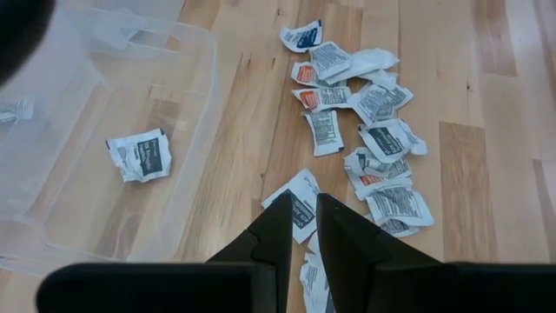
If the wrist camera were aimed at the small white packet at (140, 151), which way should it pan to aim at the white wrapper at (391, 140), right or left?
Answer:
Right
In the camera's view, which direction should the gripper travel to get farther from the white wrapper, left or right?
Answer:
Left
